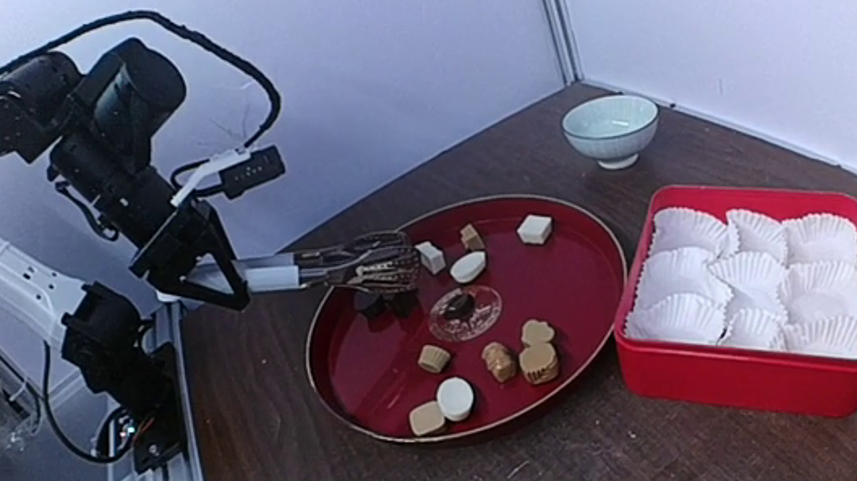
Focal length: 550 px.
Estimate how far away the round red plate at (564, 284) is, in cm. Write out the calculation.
Physical size ≈ 29.4 cm
Opposite edges: (346, 421), (593, 216)
Apparent size = √((593 - 346)² + (421 - 216)²) = 321 px
Depth = focal length · physical size / apparent size = 550 · 29.4 / 321 = 50.4 cm
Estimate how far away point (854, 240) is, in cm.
38.8
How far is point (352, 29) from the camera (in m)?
0.656
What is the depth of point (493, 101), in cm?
82.6
